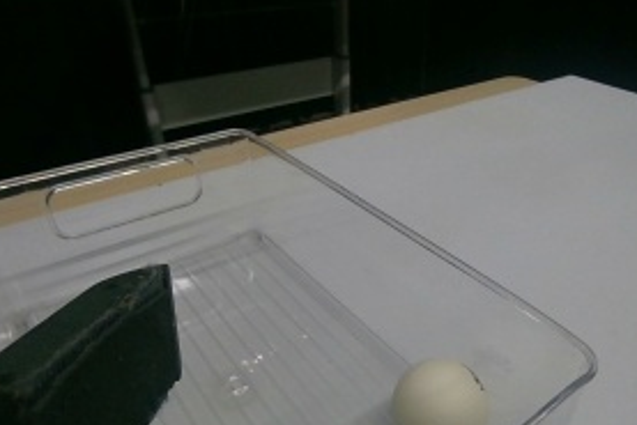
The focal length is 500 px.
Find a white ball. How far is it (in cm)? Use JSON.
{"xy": [440, 403], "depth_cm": 19.5}
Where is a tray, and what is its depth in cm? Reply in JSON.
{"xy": [325, 297], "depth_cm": 31.1}
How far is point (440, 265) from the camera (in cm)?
21.6
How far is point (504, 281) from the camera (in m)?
0.330
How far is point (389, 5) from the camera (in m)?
2.420
